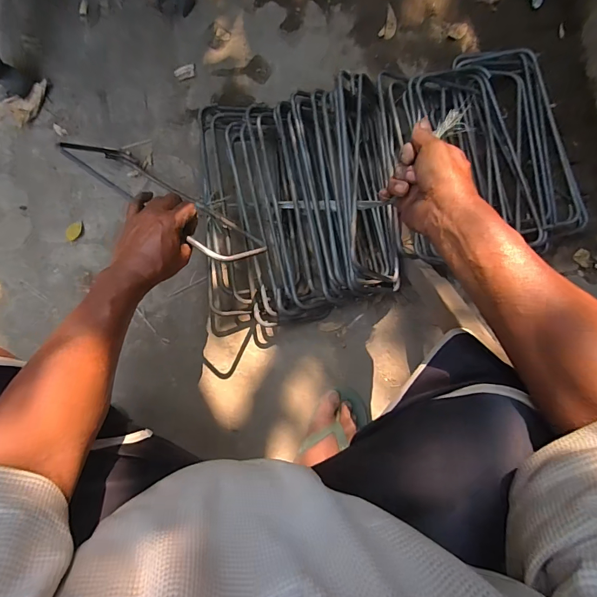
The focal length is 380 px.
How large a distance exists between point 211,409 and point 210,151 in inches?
18.21

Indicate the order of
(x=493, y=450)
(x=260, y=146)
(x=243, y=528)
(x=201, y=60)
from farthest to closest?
(x=201, y=60) → (x=260, y=146) → (x=493, y=450) → (x=243, y=528)

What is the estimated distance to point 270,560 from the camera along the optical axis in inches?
10.06

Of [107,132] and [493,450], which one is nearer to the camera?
[493,450]

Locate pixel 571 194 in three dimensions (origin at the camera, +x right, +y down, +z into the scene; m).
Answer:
(0.495, -0.192, 0.712)

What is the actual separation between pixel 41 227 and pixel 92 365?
1.505 ft

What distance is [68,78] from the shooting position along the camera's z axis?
0.661 meters

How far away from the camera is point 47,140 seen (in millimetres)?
658

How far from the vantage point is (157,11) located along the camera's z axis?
678 mm

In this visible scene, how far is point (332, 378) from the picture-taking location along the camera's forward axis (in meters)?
0.710

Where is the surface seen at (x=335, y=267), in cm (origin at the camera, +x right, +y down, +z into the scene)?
(5.8, -5.2, 62.9)

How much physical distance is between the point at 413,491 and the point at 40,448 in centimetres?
32.5

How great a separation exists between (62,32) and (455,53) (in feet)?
2.494

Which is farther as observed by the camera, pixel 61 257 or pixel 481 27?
pixel 481 27

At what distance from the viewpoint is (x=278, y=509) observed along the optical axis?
31.2 centimetres

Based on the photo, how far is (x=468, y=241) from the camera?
14.39 inches

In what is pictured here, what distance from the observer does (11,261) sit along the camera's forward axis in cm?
64.2

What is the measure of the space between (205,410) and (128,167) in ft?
1.538

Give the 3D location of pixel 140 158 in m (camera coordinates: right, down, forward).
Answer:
(-0.302, -0.265, 0.681)

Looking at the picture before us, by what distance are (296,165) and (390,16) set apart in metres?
0.390

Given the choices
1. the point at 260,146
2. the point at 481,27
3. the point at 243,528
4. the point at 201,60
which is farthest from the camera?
the point at 481,27

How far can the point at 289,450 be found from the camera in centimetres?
69.0
